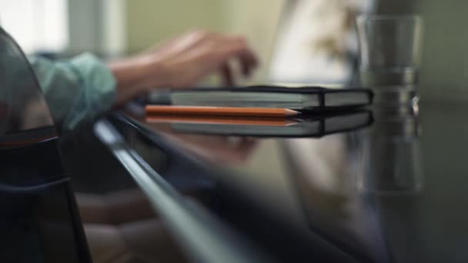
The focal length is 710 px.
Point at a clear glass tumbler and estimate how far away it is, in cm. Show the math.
Position in the image: (389, 49)
Opposite edges: (387, 85), (391, 15)
Size in pixels = √((391 − 387)² + (85 − 15)²) = 70 px
Physical size ≈ 9.4 cm
Depth = focal length × physical size / size in pixels = 710 × 9.4 / 70 = 95.3 cm
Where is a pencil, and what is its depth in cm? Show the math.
Position in the image: (219, 111)
Opposite edges: (145, 110), (298, 113)
Size in pixels = √((298 − 145)² + (113 − 110)²) = 153 px
Physical size ≈ 16.9 cm
Depth = focal length × physical size / size in pixels = 710 × 16.9 / 153 = 78.4 cm
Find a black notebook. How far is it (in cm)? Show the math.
Position in the image: (269, 97)
Opposite edges: (149, 97), (371, 98)
Size in pixels = √((371 − 149)² + (98 − 97)²) = 222 px
Physical size ≈ 24.1 cm
Depth = focal length × physical size / size in pixels = 710 × 24.1 / 222 = 77.1 cm
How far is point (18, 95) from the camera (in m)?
0.574
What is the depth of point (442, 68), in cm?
118.7
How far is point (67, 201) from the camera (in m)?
0.521
